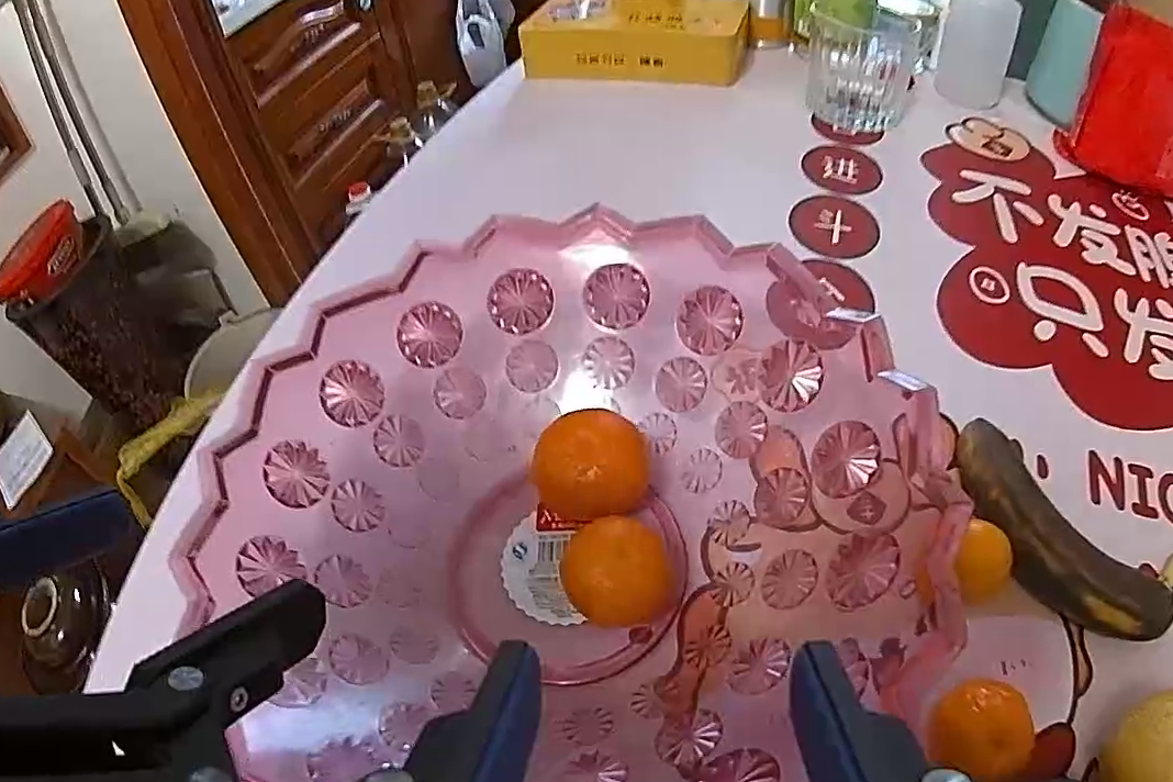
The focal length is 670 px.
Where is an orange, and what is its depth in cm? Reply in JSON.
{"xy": [616, 577], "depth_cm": 22.9}
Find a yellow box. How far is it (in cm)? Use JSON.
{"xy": [580, 36], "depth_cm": 45.3}
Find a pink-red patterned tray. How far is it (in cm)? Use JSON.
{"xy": [372, 472], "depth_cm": 26.4}
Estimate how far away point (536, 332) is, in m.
0.288
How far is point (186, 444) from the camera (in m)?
1.087
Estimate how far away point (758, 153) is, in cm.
41.5
